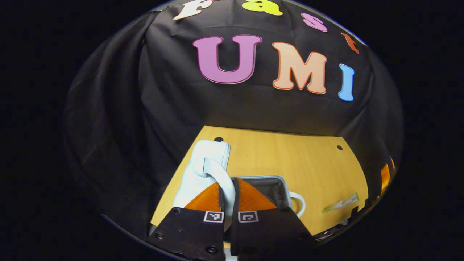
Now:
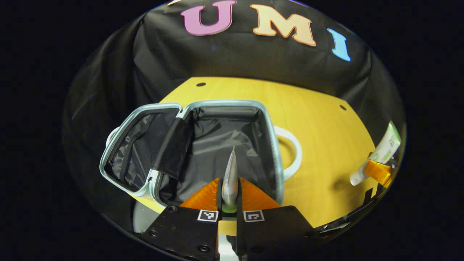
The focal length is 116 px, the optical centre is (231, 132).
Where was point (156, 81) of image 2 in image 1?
[167, 125]
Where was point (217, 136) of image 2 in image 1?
hidden
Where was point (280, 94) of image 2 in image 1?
[288, 146]
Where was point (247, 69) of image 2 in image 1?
[261, 122]
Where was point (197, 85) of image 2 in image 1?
[215, 139]
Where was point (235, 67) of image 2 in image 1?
[250, 121]
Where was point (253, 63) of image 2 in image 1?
[267, 117]
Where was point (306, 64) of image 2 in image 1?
[311, 114]
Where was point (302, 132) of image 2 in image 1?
[305, 181]
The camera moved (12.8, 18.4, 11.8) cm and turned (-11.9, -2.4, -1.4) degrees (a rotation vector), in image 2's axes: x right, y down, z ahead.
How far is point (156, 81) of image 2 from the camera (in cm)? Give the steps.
Match in image 1: (167, 125)
Lens distortion: too large to triangulate
Depth ~ 61.8 cm
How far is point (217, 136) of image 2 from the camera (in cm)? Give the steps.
Match in image 1: hidden, so can't triangulate
Depth ~ 30.3 cm
